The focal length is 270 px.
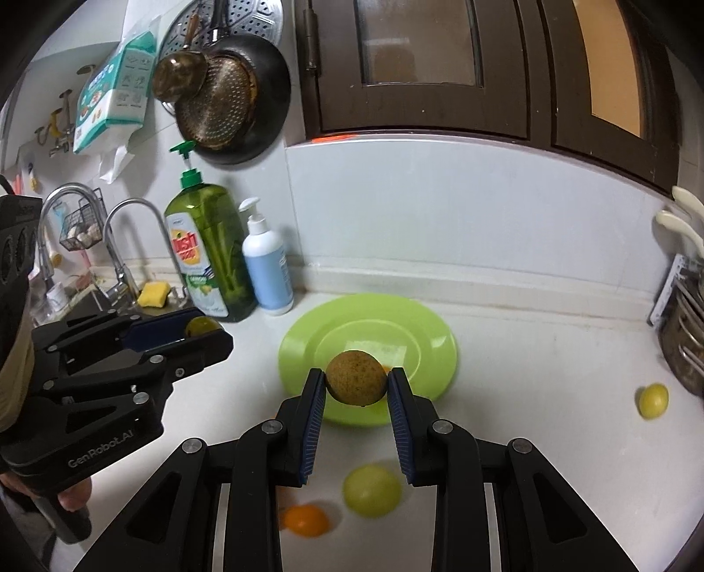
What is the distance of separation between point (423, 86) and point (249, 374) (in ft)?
1.60

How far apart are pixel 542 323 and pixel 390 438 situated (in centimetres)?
30.5

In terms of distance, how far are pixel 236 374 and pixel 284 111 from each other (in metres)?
0.37

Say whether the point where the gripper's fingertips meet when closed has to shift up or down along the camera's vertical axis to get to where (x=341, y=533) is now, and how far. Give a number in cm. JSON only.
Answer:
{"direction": "down", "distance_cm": 16.2}

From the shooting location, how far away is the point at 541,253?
0.35 meters

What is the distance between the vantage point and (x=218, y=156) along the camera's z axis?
0.35 metres

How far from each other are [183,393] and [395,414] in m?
0.34

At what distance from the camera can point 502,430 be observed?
238 millimetres

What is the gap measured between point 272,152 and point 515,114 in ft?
1.26

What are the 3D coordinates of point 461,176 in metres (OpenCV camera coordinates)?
(0.144, -0.171, 0.321)

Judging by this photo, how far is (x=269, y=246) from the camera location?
36.4 centimetres

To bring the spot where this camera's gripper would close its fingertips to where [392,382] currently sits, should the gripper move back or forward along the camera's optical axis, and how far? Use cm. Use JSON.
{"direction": "back", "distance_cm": 2.2}

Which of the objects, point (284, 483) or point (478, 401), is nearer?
point (284, 483)

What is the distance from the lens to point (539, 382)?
27.8cm

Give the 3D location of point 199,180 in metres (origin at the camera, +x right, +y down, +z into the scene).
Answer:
(-0.230, -0.180, 0.323)

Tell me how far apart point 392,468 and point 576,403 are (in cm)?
24.4

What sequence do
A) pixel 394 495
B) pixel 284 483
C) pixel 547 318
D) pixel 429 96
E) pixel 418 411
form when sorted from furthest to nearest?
pixel 547 318, pixel 429 96, pixel 394 495, pixel 418 411, pixel 284 483

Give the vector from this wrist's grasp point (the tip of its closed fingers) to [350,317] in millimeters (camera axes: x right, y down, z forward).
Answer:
(-10, -15, 268)

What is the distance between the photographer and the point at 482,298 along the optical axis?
40.4 centimetres

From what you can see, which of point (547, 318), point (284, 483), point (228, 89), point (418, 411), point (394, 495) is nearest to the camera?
point (284, 483)

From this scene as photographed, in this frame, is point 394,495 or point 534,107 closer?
point 394,495

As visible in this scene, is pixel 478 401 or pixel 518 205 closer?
pixel 478 401

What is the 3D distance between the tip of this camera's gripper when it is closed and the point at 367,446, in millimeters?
157

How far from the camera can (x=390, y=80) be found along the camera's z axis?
1.060 ft

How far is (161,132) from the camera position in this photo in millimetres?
357

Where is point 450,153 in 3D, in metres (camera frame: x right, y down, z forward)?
(0.125, -0.197, 0.307)

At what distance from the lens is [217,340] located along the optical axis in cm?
13.2
